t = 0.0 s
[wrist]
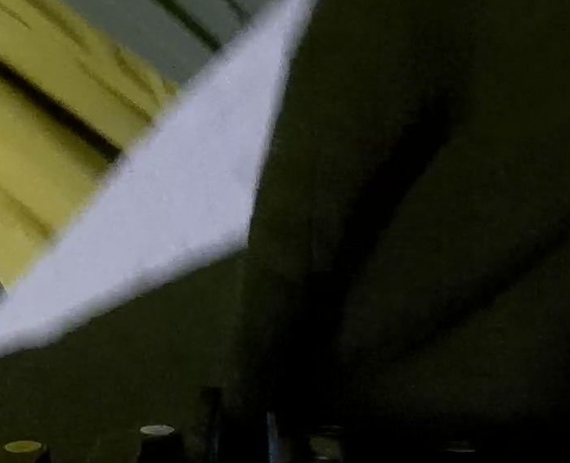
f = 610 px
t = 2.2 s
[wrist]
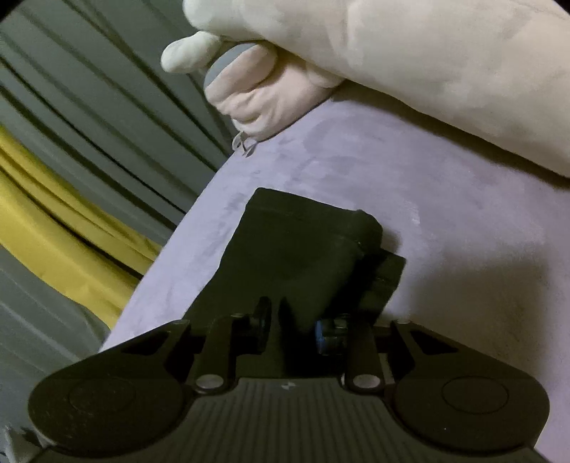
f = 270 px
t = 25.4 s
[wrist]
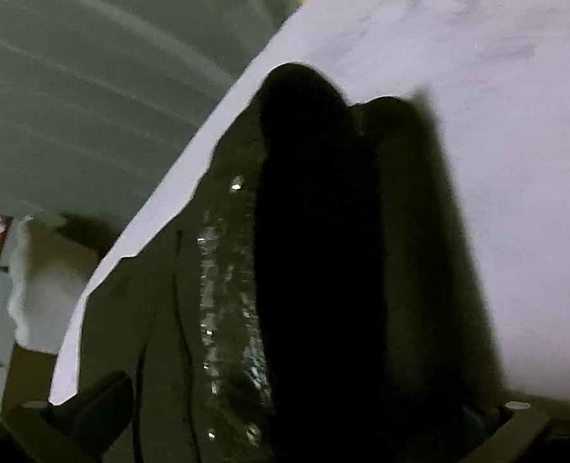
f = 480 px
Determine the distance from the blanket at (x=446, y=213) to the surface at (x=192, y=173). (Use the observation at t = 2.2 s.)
107.3 cm.
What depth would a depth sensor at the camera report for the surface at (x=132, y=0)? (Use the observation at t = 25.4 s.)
95.2 cm.
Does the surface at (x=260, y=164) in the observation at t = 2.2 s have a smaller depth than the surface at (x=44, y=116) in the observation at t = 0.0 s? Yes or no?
Yes.
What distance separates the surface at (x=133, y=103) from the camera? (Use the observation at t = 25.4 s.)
124.6 cm.
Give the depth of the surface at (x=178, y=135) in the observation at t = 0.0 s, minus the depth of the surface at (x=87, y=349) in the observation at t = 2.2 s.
-53.1 cm.
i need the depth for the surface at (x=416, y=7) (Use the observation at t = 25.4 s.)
20.3 cm.
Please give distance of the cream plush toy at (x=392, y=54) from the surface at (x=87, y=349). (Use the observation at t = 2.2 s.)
131.3 cm.
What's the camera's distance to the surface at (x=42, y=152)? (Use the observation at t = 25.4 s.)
143.5 cm.
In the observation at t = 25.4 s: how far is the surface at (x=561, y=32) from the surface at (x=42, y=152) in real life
158.9 cm.
